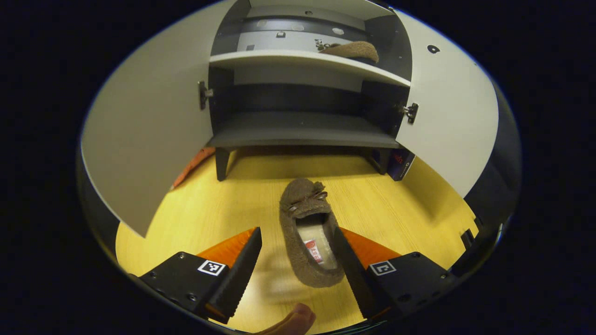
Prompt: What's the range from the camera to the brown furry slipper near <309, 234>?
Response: Roughly 8.1 inches.

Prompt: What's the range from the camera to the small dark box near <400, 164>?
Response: Roughly 14.0 inches.

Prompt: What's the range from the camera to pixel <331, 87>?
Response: Roughly 18.5 inches.

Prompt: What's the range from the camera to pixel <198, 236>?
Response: Roughly 8.1 inches.

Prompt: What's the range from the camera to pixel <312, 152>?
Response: Roughly 19.3 inches.

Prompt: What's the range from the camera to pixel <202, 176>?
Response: Roughly 13.6 inches.

